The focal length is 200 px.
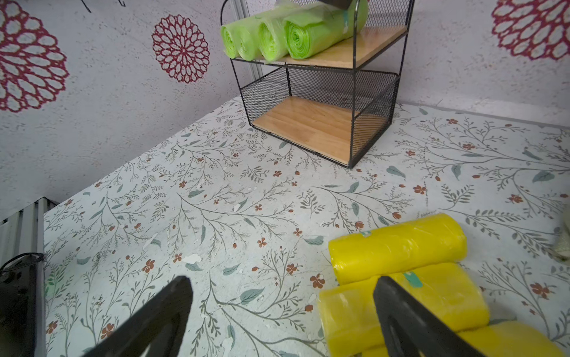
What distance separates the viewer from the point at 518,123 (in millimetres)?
361

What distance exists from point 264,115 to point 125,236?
15.47 inches

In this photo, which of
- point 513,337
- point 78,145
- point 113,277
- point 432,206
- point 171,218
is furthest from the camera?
point 78,145

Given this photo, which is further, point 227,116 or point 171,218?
point 227,116

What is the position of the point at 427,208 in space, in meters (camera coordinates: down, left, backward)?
(0.045, -0.207, -0.283)

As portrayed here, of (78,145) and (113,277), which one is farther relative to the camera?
(78,145)

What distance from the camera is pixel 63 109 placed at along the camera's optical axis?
486mm

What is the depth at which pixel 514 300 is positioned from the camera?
198mm

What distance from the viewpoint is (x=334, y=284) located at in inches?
9.45

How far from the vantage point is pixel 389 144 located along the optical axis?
0.39 m

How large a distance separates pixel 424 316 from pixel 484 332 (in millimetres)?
163

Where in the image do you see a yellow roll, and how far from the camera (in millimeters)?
(431, 296), 172 millimeters

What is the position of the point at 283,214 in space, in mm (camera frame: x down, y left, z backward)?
(60, -2, -326)

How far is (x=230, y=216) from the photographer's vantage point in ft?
1.13

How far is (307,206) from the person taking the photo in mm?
328

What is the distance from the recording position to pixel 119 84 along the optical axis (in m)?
0.55

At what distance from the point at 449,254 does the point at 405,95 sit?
43.6 cm

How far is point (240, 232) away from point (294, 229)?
88 millimetres
